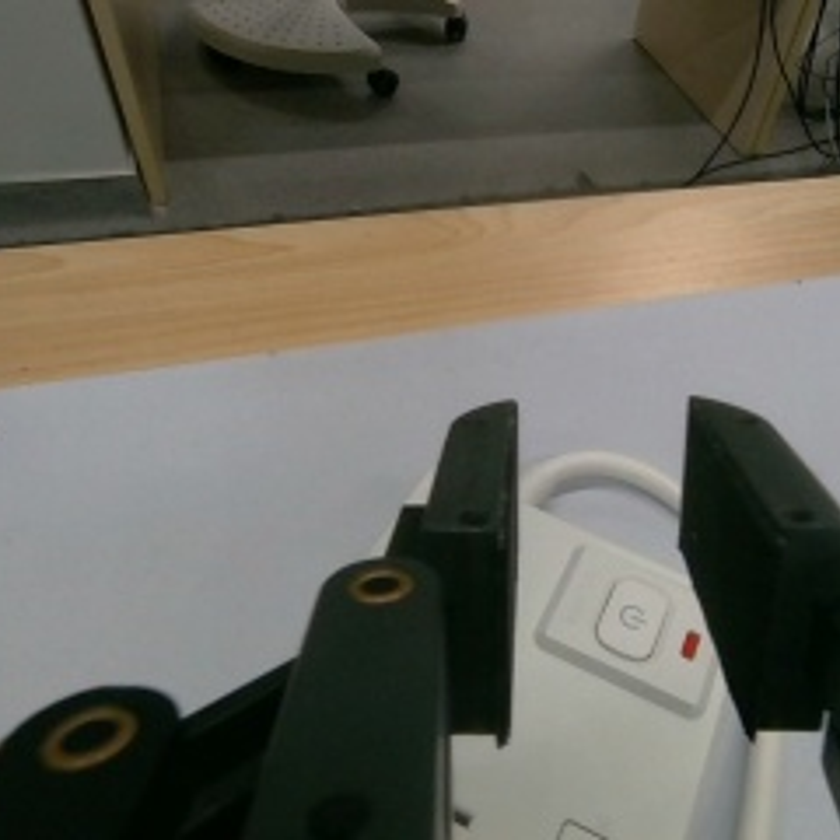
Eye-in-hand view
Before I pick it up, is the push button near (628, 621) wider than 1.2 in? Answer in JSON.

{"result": false}

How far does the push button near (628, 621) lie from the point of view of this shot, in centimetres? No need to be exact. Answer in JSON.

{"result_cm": 17}

